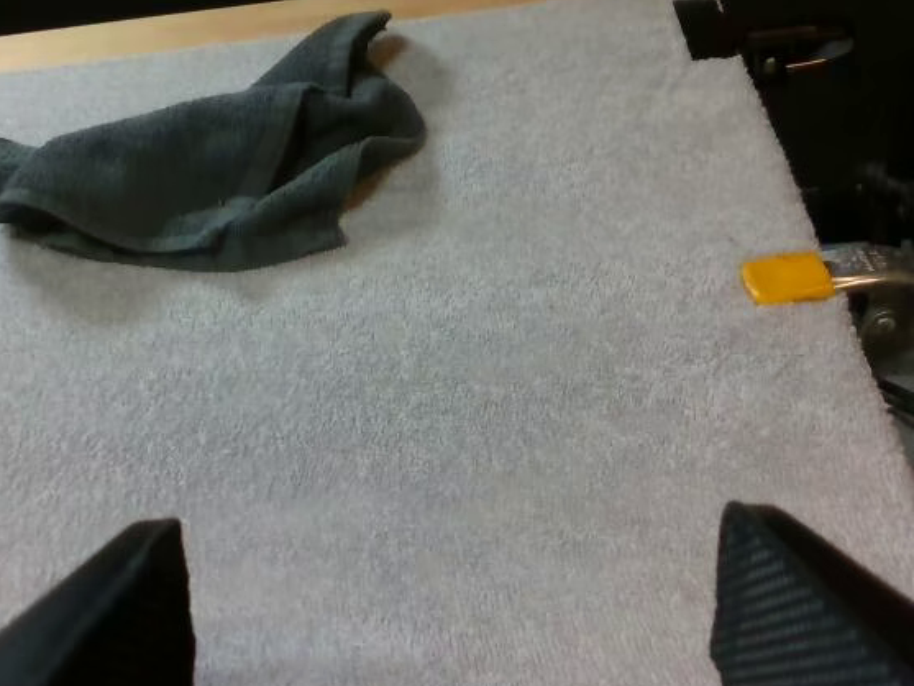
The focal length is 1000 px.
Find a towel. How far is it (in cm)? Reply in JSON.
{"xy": [237, 181], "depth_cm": 50.9}
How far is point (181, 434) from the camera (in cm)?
43.1
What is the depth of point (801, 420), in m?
0.386
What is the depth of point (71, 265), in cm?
51.6
